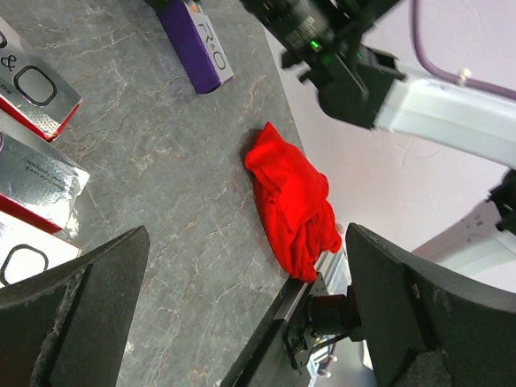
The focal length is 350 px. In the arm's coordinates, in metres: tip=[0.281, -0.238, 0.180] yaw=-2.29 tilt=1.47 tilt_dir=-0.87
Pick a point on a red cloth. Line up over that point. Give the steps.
Red cloth: at (291, 189)
Going straight down, the gripper lands at: (38, 288)
Gap right in the picture ≈ 0.302 m
Gap up in the picture ≈ 0.202 m
Picture right, in the arm's axes = (cos(yaw), sin(yaw)) = (cos(-2.29), sin(-2.29)) = (-0.659, -0.752)
Picture up, in the arm's axes = (-sin(yaw), cos(yaw)) = (0.752, -0.659)
Move = gap right · picture right + gap up · picture up = 0.302 · (-0.659, -0.752) + 0.202 · (0.752, -0.659) = (-0.047, -0.360) m
New position = tip + move = (0.281, -0.238) + (-0.047, -0.360) = (0.234, -0.598) m
Distance to move = √((-0.047)² + (-0.360)²) = 0.363 m
Lined up to begin with (within 0.02 m)? 0.363 ≥ 0.02, so no
